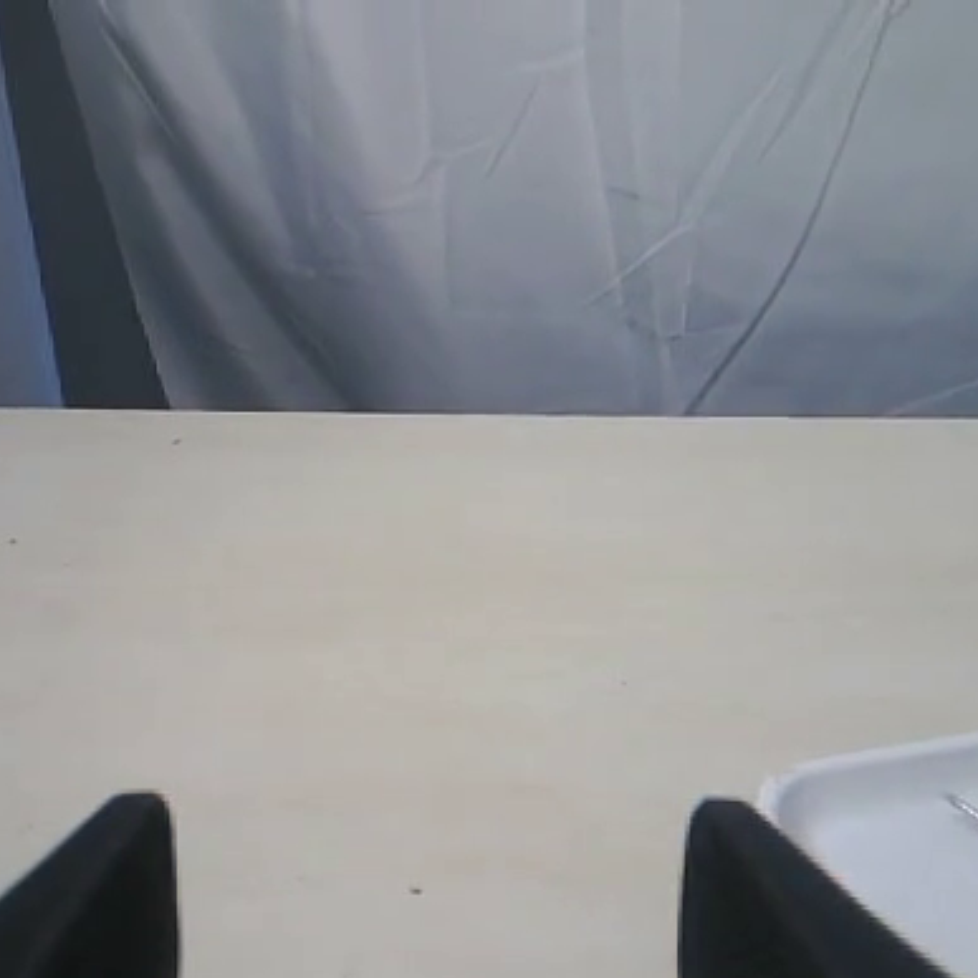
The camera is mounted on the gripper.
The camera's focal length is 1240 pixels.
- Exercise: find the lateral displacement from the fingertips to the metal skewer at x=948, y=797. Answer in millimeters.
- Probably 166 mm right.
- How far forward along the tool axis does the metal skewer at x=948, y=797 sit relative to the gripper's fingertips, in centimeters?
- Still 24.6 cm.
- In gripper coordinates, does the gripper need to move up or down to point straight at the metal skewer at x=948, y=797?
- You'd move down.
